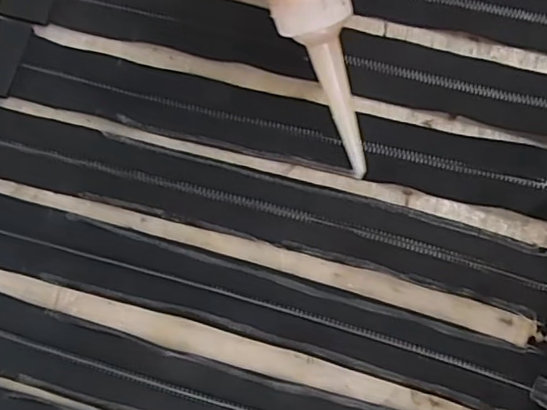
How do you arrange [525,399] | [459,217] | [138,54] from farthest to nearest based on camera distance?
1. [138,54]
2. [459,217]
3. [525,399]

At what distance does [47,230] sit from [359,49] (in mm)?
162

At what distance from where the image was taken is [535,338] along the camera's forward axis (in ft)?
0.795

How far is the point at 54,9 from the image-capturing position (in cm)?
29.5

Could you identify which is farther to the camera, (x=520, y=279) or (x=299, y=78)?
(x=299, y=78)

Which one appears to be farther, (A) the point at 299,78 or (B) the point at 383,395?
(A) the point at 299,78

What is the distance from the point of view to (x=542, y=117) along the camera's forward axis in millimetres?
259

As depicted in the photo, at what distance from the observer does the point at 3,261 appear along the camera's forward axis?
0.891ft

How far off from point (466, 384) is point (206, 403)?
0.108m

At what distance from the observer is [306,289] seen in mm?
258

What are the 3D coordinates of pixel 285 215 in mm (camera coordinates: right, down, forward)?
(6, 5, 266)

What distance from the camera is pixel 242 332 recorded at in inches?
10.11

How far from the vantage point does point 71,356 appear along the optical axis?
260 millimetres

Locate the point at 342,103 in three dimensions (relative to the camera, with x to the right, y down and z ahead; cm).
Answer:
(2.9, -4.2, 24.8)

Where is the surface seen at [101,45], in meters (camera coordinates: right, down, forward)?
(-0.079, -0.074, 0.291)

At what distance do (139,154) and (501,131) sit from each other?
164mm

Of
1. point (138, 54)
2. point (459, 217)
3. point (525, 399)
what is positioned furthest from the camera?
point (138, 54)

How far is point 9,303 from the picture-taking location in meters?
0.267

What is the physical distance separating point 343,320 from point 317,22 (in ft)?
0.400

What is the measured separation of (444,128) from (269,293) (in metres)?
0.109

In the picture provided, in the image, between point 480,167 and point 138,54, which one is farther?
point 138,54

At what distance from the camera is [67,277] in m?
0.268

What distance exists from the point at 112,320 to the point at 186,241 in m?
0.045
